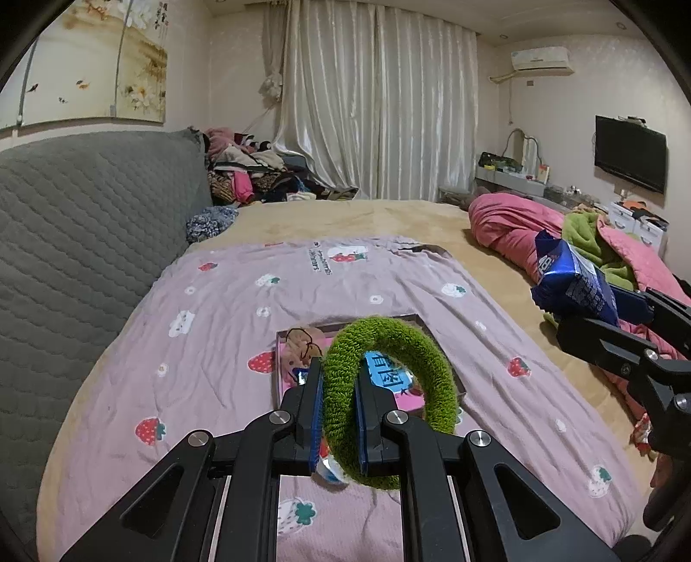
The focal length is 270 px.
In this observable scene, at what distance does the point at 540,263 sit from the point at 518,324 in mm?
601

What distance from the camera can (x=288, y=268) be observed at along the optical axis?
79.6 centimetres

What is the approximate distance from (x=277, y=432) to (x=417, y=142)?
3.023m

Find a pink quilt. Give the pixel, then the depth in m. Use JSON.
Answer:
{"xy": [518, 225], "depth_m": 0.824}

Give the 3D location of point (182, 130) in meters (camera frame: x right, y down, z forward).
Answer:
(-1.047, -1.090, 1.275)

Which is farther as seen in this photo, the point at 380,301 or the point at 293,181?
the point at 293,181

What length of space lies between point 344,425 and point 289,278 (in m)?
0.667

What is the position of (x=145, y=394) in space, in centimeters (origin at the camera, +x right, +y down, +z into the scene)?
(-36.6, 18.4, 37.4)

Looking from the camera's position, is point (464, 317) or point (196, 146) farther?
point (196, 146)

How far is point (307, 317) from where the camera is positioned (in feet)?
1.946

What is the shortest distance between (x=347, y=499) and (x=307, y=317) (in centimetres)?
39.7

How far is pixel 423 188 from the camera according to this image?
2.740 metres

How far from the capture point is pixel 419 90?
2106 millimetres

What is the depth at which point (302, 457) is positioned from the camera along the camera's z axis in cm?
6.7

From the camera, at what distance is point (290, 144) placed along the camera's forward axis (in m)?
2.258

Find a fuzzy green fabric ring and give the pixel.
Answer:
[388, 381]

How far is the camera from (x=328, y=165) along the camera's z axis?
7.884ft

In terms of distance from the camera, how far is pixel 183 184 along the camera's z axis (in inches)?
43.31

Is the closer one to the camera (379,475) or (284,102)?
(379,475)
